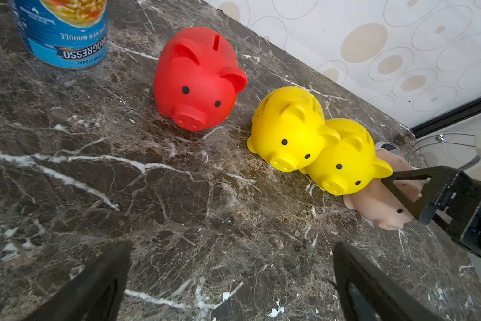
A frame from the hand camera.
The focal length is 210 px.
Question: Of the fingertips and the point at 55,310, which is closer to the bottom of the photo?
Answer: the point at 55,310

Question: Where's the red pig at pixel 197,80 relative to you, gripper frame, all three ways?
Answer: 33mm to the left, 41mm up and 147mm forward

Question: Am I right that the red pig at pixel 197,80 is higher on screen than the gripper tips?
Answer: yes

